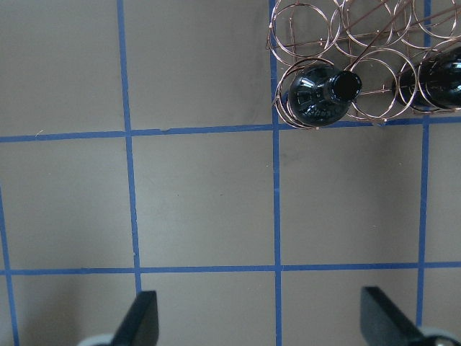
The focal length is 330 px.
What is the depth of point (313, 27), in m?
0.521
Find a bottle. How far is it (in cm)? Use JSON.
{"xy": [311, 104], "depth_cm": 37.3}
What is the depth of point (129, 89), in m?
0.547
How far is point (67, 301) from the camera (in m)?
0.598
